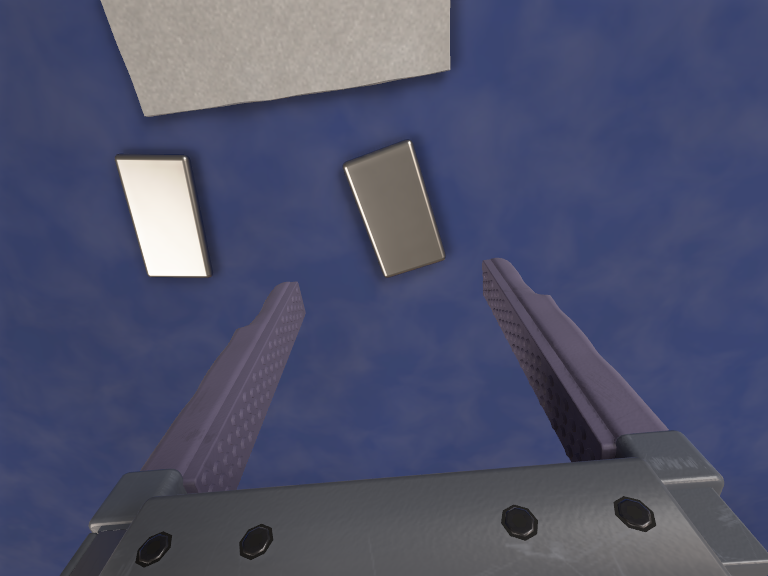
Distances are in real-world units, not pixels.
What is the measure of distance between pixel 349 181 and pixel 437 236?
0.07 m

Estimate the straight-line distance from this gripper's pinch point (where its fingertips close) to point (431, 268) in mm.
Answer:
126

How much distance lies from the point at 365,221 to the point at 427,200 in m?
0.05

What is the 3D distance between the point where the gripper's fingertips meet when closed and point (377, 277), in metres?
0.12

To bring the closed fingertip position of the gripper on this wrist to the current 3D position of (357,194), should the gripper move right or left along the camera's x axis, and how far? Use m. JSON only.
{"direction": "left", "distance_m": 0.021}

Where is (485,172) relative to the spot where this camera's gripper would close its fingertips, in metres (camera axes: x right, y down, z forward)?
(0.067, -0.079, 0.090)

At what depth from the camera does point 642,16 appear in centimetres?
22.0

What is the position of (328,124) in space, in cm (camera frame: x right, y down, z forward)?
(-3.6, -10.7, 24.5)

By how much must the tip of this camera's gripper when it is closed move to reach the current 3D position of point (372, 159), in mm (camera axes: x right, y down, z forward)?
(-11, -84, 79)

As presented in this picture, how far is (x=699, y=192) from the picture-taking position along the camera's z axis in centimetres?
26.3

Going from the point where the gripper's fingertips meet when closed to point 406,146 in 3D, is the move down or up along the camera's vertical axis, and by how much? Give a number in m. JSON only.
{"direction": "up", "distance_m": 0.092}

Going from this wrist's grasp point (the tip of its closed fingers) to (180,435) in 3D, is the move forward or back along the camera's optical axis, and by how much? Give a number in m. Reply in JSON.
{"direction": "back", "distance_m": 0.080}

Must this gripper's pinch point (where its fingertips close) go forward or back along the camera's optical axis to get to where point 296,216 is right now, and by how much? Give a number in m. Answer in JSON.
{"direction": "forward", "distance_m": 0.103}

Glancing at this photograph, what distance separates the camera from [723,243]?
279 millimetres

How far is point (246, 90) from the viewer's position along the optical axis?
0.23m

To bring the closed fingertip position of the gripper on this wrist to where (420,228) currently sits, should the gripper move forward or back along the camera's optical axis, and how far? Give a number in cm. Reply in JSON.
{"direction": "forward", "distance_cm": 9.9}

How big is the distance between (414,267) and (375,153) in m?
0.09

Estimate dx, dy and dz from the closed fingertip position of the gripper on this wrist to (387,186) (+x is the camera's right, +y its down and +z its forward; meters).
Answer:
(-0.001, -0.069, 0.086)

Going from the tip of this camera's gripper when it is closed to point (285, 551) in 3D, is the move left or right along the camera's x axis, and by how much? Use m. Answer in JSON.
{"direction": "left", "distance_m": 0.017}

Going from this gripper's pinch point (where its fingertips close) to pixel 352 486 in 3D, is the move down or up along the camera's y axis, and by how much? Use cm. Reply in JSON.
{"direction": "down", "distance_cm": 3.2}
